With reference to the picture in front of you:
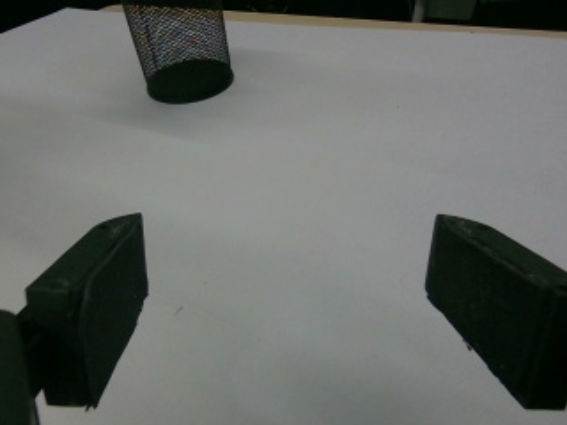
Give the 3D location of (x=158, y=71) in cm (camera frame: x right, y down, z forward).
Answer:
(-10.6, -11.9, 31.7)

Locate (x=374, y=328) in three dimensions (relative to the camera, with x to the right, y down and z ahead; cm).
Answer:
(4.0, 5.1, 17.3)

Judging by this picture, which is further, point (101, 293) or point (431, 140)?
point (431, 140)

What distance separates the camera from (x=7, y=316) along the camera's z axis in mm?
59

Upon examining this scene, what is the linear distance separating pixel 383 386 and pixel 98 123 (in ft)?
0.967

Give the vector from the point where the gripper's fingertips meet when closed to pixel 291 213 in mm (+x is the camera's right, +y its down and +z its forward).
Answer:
(5, -8, 115)

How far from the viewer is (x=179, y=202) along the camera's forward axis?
0.239m

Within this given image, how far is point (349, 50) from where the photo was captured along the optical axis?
0.392m

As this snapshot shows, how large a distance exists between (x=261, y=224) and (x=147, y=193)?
8.2 centimetres

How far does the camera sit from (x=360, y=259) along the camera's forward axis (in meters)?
0.201

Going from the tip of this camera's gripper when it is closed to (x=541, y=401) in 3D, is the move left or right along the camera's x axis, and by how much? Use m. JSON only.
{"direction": "right", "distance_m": 0.047}

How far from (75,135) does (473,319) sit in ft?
1.042

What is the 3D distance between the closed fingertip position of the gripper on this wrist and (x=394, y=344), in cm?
8.7

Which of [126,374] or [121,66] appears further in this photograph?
[121,66]

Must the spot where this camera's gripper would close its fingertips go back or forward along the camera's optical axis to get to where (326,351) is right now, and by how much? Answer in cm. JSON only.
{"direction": "forward", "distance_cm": 5.3}

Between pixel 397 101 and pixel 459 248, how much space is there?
0.817ft

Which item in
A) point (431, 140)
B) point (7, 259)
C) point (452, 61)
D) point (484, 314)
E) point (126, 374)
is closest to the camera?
point (484, 314)

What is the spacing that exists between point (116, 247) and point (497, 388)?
5.97 inches

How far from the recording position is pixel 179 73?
0.316 meters

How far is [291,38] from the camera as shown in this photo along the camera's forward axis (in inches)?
16.78

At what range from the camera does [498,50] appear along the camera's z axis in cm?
37.0

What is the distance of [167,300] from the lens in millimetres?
187

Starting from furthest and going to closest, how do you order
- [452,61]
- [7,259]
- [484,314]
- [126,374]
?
1. [452,61]
2. [7,259]
3. [126,374]
4. [484,314]

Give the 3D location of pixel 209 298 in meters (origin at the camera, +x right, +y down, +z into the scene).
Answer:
(-0.036, 0.042, 0.187)

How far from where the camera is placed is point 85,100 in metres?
0.350

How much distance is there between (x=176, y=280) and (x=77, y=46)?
16.06 inches
